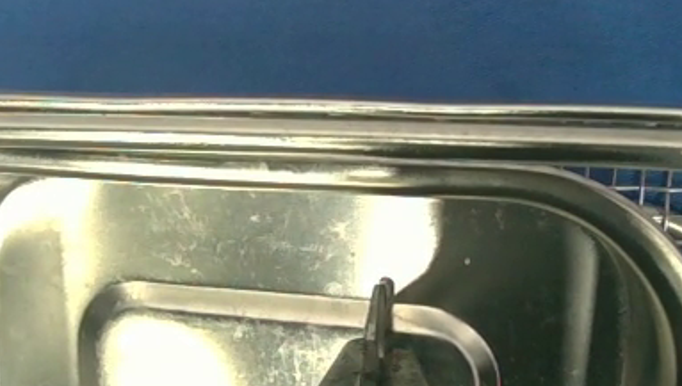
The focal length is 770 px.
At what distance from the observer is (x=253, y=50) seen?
165mm

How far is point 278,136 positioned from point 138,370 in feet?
0.324

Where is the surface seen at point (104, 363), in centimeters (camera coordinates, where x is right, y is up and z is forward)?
(-5.4, -3.9, 17.6)

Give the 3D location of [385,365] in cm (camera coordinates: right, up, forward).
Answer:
(0.8, -2.9, 12.8)

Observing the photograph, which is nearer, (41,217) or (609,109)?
(609,109)

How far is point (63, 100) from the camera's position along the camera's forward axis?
0.104m

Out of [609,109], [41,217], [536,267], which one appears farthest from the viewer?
[41,217]

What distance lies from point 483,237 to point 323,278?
35 mm

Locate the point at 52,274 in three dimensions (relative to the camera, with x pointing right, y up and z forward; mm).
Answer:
(-64, -19, 175)

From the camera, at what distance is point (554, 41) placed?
14.8 centimetres

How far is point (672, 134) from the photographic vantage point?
3.22 inches

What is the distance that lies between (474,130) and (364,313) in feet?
0.264

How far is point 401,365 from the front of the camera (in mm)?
129

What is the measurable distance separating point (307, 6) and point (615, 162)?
0.091 meters

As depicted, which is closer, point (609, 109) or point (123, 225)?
point (609, 109)

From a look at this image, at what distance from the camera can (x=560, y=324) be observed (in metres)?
0.151

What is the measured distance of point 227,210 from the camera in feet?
0.542

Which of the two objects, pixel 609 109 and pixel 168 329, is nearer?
pixel 609 109

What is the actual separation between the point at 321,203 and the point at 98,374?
0.067 meters

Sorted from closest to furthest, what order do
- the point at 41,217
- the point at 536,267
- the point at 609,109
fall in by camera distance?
the point at 609,109, the point at 536,267, the point at 41,217

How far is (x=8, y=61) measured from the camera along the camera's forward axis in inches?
7.10

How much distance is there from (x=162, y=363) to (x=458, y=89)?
0.289ft

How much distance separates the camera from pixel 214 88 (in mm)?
168
